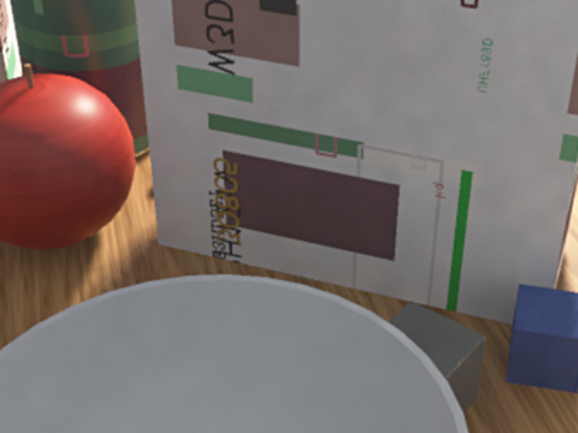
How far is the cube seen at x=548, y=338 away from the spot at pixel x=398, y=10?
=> 129 mm
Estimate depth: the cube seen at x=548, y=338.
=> 365 mm
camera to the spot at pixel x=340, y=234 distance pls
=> 413 mm
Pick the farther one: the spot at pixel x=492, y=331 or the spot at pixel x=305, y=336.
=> the spot at pixel x=492, y=331
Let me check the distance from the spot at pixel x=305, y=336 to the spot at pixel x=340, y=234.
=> 74 mm
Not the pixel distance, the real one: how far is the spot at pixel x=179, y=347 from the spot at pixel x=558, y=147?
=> 150 mm
